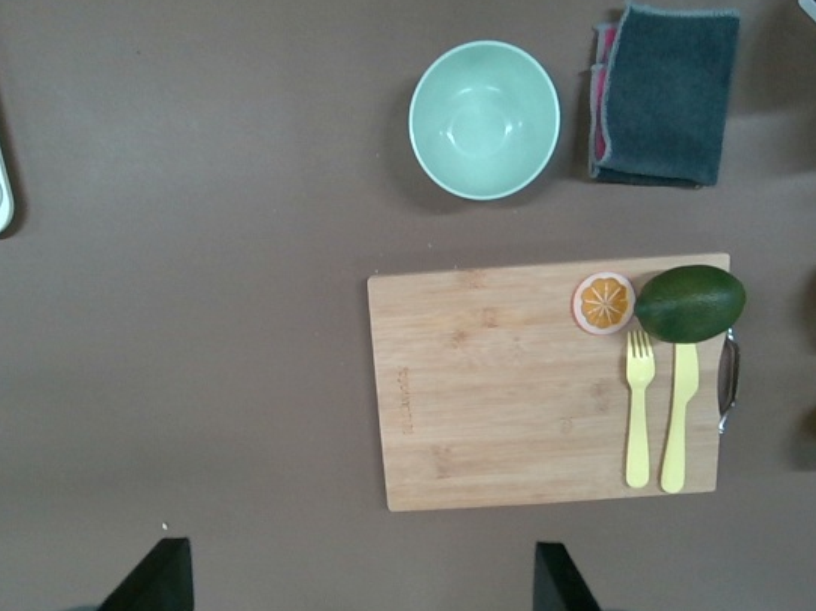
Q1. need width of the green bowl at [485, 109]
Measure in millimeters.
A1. 120

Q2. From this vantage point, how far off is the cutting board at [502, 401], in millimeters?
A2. 560

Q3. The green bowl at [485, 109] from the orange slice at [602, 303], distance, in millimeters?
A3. 201

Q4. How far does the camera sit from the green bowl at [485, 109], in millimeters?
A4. 494

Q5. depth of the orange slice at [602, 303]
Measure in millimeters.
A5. 531

